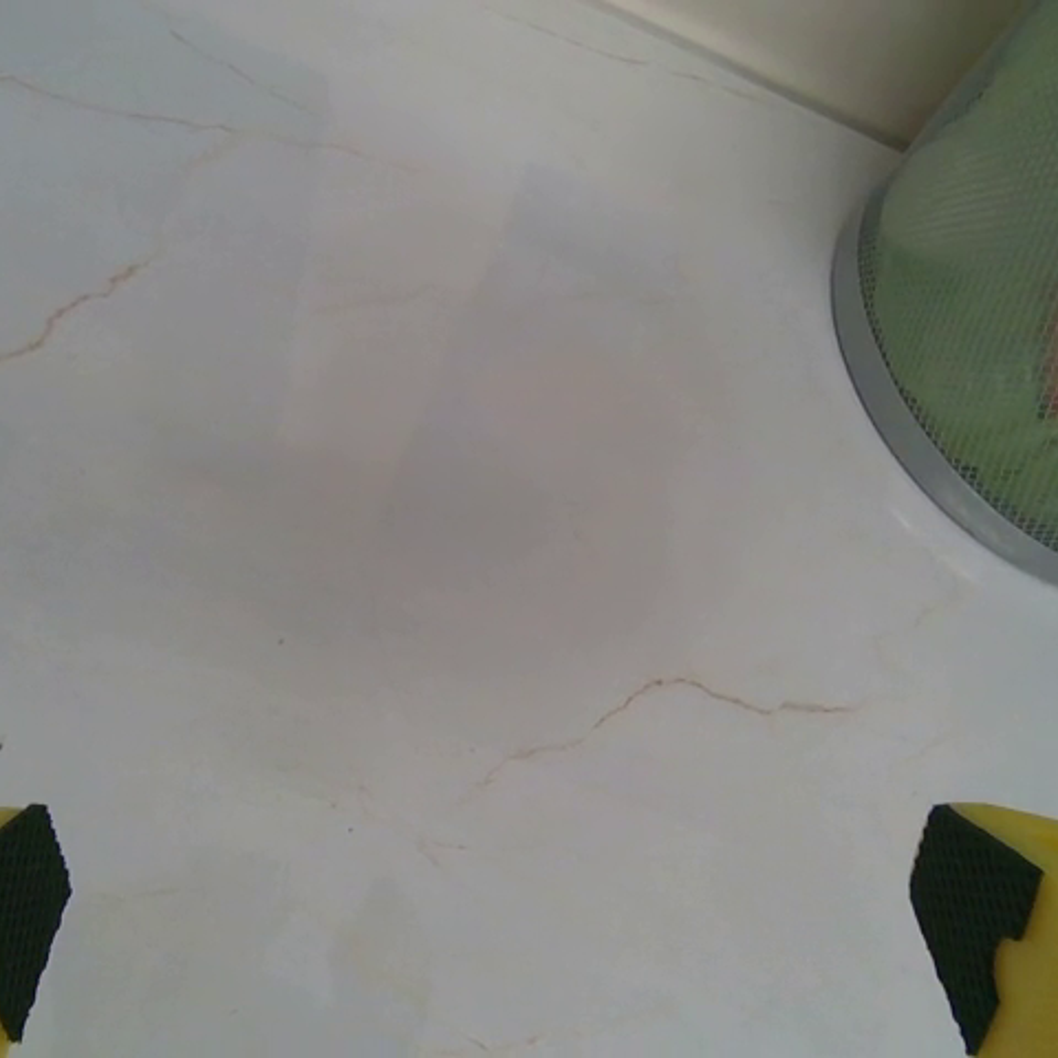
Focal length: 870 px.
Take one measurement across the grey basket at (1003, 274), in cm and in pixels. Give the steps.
Actual span ≈ 18.1 cm
Edges: (1002, 42), (1002, 552)
Apparent span = 552 - 42 = 510 px
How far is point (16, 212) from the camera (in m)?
0.27
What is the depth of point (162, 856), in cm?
21.3
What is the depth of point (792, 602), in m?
0.29
